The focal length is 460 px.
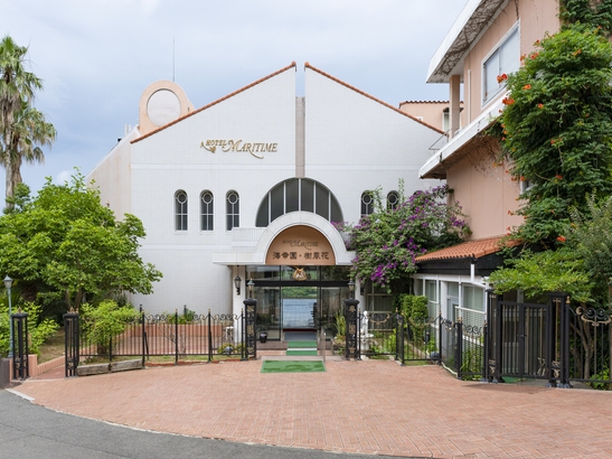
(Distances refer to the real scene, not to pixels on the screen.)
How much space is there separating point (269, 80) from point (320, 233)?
7888mm

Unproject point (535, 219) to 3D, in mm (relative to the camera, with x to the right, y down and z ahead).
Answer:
(5298, -213, 10541)

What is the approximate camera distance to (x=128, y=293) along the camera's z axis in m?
21.2

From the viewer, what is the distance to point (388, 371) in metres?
11.5

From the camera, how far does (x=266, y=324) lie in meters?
19.2

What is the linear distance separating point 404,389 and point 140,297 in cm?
1503

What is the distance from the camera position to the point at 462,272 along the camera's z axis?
12.5 m

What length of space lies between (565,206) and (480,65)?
22.3ft

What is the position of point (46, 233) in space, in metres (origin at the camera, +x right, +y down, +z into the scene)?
(-9.03, 0.15, 15.99)

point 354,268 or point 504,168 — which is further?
point 354,268

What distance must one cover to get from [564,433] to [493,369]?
11.0ft

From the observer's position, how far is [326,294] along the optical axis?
63.5ft

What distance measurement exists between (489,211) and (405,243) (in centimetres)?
375

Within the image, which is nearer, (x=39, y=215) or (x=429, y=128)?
(x=39, y=215)

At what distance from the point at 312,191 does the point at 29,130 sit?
14043 millimetres

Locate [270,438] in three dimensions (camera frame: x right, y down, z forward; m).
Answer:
(-0.52, 3.05, 6.55)

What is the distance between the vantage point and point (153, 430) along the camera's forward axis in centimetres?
713

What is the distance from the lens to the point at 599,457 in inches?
216

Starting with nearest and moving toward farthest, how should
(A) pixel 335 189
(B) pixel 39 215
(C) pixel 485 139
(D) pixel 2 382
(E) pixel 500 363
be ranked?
(E) pixel 500 363, (D) pixel 2 382, (C) pixel 485 139, (B) pixel 39 215, (A) pixel 335 189

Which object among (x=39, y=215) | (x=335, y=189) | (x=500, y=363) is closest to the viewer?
(x=500, y=363)

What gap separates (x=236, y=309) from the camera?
19.2 meters

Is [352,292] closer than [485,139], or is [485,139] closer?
[485,139]

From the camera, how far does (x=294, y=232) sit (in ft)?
61.3
